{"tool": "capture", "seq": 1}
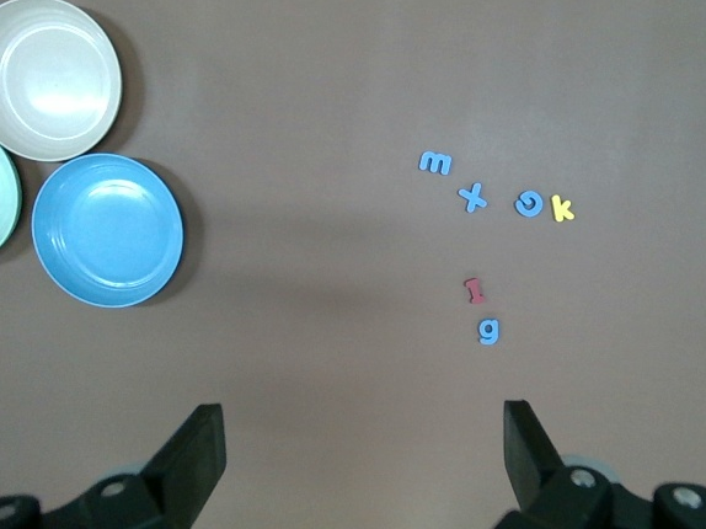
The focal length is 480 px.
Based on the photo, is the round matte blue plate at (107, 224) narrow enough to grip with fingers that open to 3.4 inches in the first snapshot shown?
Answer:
Nope.
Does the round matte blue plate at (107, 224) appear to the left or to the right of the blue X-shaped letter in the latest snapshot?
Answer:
left
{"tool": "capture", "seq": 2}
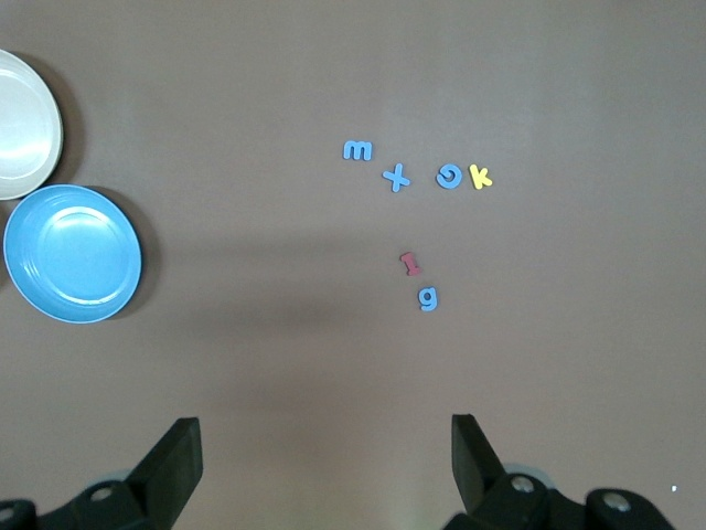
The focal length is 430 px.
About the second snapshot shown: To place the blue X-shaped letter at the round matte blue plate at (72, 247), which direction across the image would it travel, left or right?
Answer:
left
